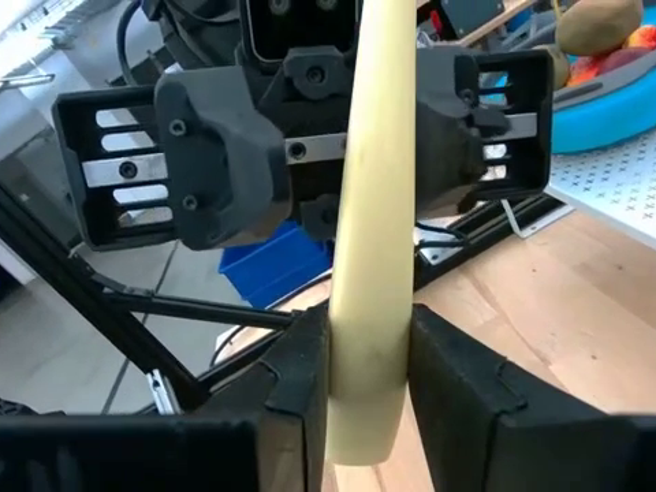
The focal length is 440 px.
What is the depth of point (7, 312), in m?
5.25
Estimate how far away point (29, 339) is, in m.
4.71
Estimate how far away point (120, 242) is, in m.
0.17
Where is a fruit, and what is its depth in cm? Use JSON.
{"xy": [599, 22], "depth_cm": 37.9}
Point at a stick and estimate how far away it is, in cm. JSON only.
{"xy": [371, 291], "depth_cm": 9.7}
